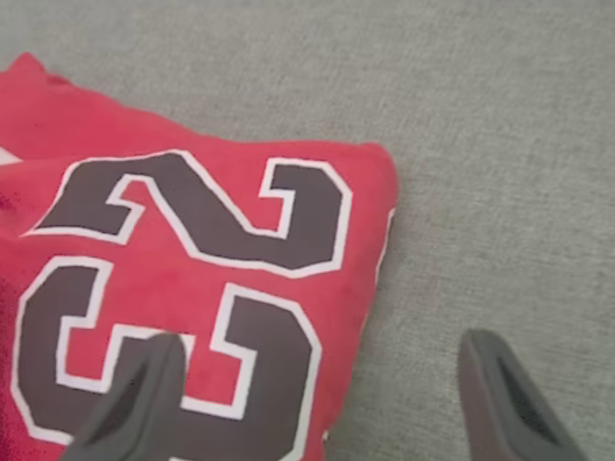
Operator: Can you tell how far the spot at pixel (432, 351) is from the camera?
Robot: About 19.1 centimetres
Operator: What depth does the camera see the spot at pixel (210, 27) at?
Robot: About 29.6 centimetres
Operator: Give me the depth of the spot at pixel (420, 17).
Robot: About 26.5 centimetres
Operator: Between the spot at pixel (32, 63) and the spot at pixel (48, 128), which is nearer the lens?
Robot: The spot at pixel (48, 128)
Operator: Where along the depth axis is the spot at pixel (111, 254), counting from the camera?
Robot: About 17.1 centimetres
